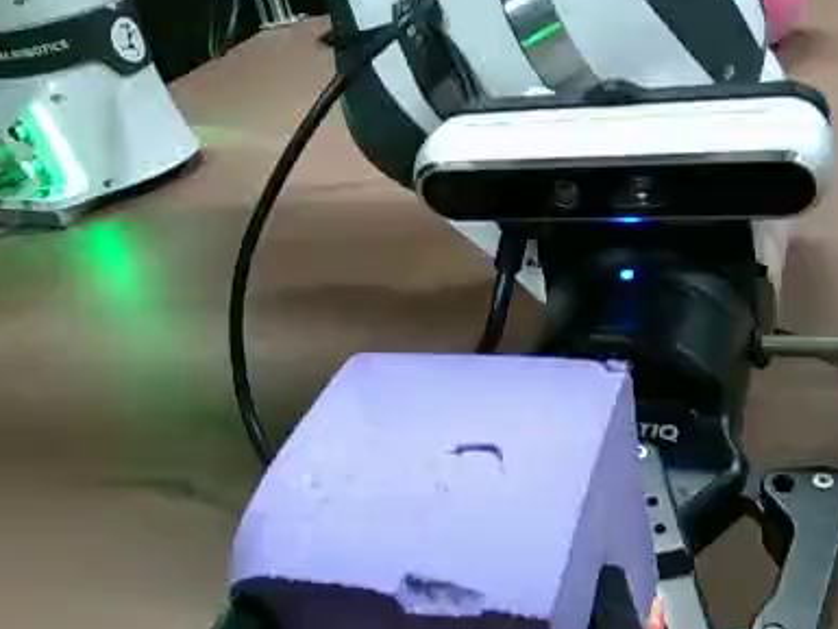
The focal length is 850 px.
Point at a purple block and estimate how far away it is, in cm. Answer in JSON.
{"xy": [434, 523], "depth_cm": 12.8}
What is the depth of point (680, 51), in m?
0.31
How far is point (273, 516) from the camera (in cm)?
13.5
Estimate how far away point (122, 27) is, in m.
0.69
